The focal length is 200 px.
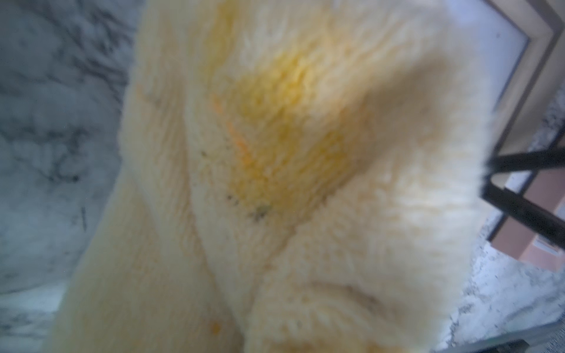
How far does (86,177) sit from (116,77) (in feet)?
0.120

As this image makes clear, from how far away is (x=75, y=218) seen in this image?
7.7cm

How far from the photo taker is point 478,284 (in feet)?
0.713

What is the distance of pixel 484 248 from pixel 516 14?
7.41 inches

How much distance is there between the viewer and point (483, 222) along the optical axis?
0.173 metres

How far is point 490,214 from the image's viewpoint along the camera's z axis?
17.1 centimetres

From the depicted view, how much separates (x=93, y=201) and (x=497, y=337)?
1.690ft

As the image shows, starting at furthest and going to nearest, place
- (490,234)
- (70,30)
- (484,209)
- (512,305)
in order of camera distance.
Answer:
(512,305), (490,234), (484,209), (70,30)

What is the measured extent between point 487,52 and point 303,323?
153mm

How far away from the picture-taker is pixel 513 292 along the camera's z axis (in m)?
0.258

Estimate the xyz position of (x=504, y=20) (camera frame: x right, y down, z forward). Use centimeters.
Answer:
(11.2, -7.6, 10.2)

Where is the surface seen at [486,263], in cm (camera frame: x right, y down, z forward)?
(20.9, 8.3, 20.6)

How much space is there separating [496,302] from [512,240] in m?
0.123

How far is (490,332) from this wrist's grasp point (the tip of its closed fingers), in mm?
386

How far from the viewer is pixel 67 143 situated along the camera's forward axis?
6.8 cm

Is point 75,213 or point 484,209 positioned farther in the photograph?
point 484,209

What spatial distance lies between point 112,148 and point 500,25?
0.619 feet

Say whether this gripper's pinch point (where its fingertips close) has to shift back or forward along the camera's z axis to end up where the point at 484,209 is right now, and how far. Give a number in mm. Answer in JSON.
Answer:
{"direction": "forward", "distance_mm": 70}

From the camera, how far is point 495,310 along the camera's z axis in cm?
25.8

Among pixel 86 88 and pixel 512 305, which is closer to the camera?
pixel 86 88

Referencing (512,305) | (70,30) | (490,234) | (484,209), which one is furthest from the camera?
(512,305)

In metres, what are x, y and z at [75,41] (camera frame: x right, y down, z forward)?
(-0.065, -0.039, 0.061)

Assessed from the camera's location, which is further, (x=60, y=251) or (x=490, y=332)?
(x=490, y=332)

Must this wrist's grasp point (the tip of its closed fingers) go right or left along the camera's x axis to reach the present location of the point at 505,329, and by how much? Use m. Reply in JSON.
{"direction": "right", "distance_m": 0.338}

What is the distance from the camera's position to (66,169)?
0.071 m

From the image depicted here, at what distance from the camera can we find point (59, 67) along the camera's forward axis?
0.061 metres

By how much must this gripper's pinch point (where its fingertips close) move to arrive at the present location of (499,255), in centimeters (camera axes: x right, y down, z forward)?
(22.6, 2.6, 11.4)
